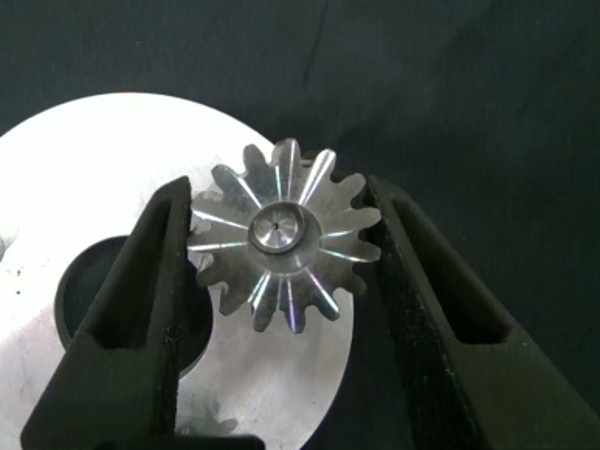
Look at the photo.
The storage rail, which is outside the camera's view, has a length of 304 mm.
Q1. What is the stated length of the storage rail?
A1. 304 mm

Q2. Please determine whether the flat white round disc at (39,185) is closer to the camera than the silver metal gear at (278,235).
A2. no

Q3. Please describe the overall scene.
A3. Two dark gripper fingers are positioned on either side of a shiny toothed gear with a round shaft at its centre. Behind it, a pale round plate with a circular opening lies on a dark surface.

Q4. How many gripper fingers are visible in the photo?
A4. Two gripper fingers are visible.

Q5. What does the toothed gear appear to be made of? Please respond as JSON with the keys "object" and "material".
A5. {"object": "gear", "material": "metal"}

